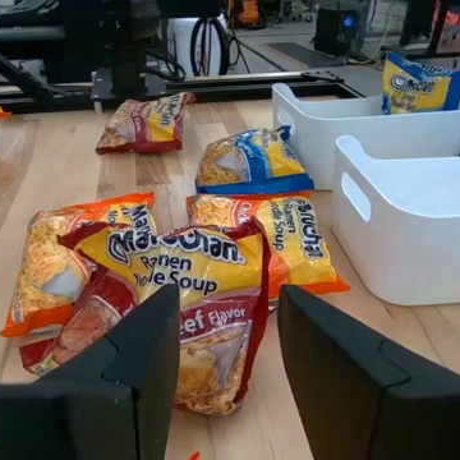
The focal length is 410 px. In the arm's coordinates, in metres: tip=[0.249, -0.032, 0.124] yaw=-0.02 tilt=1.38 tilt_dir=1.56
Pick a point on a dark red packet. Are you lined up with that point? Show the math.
Dark red packet: pixel (199, 288)
Where the gripper would land, going straight down: below the picture
Offset right in the picture ≈ -0.009 m
Offset up in the picture ≈ 0.090 m
Picture right, in the arm's axes = (cos(yaw), sin(yaw)) = (cos(-0.02), sin(-0.02)) = (1.000, -0.020)
Picture up, in the arm's axes = (-sin(yaw), cos(yaw)) = (0.020, 1.000)
Move = offset right × picture right + offset up × picture up = -0.009 × (1.000, -0.020) + 0.090 × (0.020, 1.000) = (-0.007, 0.090) m
Goal = tip + move = (0.249, -0.032) + (-0.007, 0.090) = (0.242, 0.058) m
Distance to move = √((-0.007)² + 0.090²) = 0.090 m
Lined up (within 0.02 m)? 0.090 ≥ 0.02, so no
